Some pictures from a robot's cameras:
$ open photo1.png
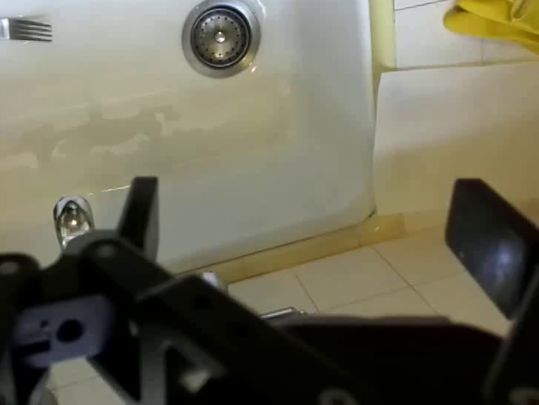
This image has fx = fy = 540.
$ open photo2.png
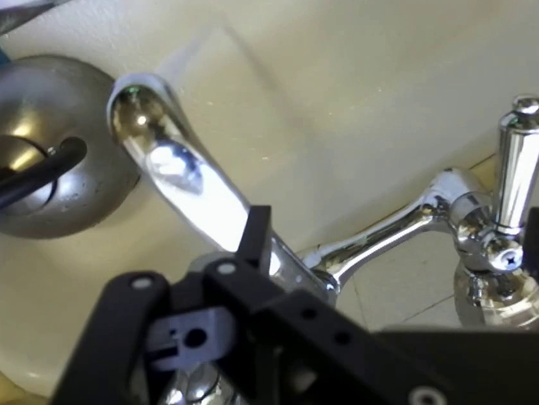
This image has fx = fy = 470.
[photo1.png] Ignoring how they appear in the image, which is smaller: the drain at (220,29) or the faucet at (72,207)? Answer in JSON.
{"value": "faucet"}
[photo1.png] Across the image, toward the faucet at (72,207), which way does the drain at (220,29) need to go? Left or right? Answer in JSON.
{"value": "left"}
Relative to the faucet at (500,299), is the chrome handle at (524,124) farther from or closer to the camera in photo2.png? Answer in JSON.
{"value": "closer"}
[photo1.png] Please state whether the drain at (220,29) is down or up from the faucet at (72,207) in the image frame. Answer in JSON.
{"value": "up"}
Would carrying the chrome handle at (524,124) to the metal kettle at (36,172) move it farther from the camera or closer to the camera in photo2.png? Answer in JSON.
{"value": "farther"}
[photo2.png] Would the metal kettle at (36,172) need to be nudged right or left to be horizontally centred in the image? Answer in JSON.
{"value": "right"}
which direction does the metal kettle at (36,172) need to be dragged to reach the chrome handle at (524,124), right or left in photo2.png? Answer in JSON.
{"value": "right"}
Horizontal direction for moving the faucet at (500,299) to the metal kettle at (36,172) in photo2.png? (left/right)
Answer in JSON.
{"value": "left"}
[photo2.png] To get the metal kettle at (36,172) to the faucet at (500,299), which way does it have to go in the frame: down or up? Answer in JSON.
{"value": "down"}
